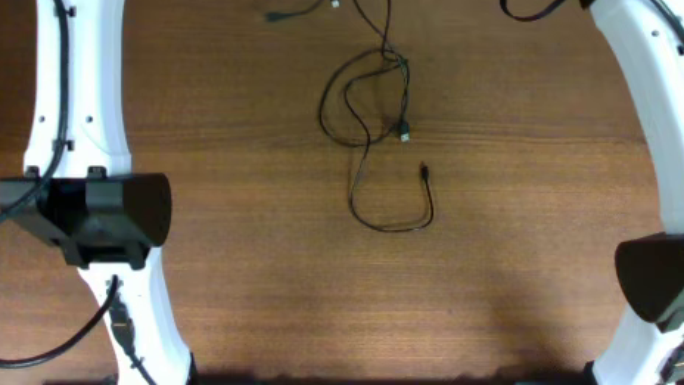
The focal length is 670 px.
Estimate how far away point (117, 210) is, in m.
0.477
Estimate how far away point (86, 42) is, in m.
0.484
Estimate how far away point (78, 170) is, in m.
0.479
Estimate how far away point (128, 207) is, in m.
0.488
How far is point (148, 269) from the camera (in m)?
0.577
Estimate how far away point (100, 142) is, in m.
0.483
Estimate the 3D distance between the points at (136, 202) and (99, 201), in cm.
3.4
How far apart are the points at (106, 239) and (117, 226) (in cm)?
4.6
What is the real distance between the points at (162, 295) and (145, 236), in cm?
14.3
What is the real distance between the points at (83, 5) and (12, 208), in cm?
15.4
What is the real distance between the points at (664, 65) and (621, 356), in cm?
30.9
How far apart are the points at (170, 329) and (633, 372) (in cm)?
43.8
